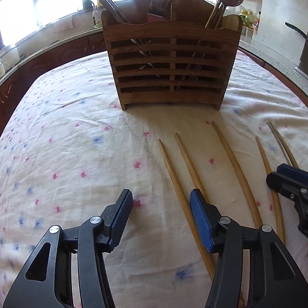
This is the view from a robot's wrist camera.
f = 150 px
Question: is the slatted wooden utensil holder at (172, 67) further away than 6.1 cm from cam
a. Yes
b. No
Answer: a

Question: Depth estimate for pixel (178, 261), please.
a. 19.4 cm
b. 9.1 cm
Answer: b

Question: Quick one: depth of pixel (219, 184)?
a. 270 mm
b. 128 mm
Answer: b

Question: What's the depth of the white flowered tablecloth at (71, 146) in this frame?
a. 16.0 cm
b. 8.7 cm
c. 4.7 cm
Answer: a

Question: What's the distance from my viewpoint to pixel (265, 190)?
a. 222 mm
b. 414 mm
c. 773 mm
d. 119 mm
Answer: d

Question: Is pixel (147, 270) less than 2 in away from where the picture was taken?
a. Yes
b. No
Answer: b

